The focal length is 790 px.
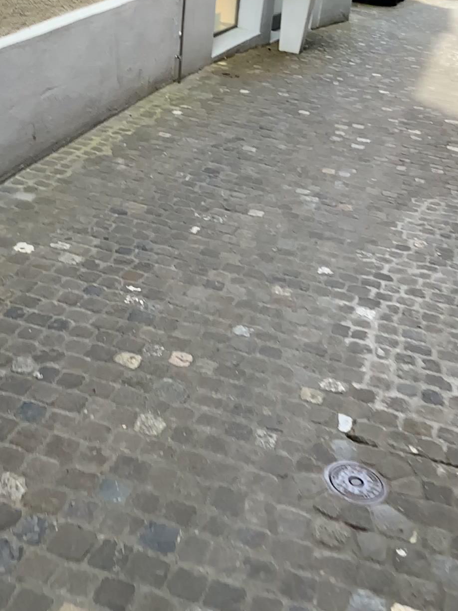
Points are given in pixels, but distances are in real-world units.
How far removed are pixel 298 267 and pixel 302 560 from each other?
5.73ft

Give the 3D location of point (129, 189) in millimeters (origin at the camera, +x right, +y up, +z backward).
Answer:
(-526, 617, -4188)

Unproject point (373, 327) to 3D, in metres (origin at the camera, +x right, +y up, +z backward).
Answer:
(0.58, -0.09, -3.20)

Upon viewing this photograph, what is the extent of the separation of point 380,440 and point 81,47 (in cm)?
307

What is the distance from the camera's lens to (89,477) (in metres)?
2.22

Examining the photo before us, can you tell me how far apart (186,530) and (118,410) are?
0.53 m

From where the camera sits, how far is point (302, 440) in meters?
2.51

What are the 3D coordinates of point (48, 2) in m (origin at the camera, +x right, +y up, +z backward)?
(-0.94, 1.58, -4.03)

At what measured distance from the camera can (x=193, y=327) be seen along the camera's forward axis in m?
3.02

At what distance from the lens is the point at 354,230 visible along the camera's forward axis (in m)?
4.10

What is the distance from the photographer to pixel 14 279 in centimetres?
314

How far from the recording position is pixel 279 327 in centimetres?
311

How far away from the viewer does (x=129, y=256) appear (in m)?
3.47

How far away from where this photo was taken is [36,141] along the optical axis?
423 cm

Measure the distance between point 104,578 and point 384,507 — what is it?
82 centimetres

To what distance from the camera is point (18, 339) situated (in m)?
2.77
